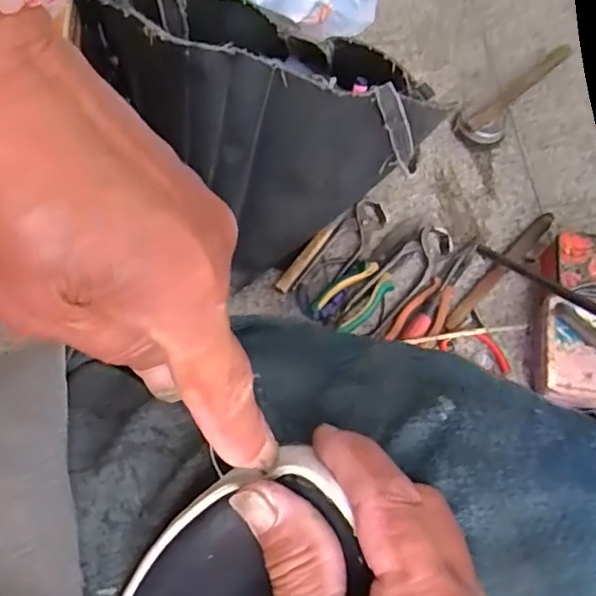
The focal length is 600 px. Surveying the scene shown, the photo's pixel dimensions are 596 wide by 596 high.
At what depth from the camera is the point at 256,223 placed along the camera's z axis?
685mm

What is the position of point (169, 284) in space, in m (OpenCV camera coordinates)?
(-0.033, -0.003, 0.155)

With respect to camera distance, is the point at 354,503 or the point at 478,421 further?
the point at 478,421

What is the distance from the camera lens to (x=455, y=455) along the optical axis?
0.752ft

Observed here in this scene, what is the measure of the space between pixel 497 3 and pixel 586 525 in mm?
933

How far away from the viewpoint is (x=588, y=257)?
0.71 m

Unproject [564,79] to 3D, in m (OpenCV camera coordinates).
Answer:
(0.388, -0.318, 0.878)

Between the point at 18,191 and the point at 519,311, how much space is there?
713mm

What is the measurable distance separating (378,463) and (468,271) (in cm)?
61.9

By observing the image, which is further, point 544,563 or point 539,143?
point 539,143

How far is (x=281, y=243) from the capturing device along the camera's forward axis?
73.2 cm

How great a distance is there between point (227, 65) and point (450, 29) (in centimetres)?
49.7

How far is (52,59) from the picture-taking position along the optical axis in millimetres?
149

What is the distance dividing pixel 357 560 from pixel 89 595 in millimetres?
109

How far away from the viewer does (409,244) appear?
2.512 ft

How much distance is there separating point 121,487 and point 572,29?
963mm

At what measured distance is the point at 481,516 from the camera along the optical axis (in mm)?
226

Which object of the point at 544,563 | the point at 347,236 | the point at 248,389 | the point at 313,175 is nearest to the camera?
the point at 248,389

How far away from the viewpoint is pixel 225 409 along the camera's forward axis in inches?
7.12

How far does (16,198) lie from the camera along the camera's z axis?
0.14 metres

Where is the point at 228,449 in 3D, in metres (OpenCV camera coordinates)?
(-0.022, 0.049, 0.194)

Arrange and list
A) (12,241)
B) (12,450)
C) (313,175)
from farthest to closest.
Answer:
1. (313,175)
2. (12,450)
3. (12,241)

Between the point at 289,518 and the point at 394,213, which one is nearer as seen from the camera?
the point at 289,518
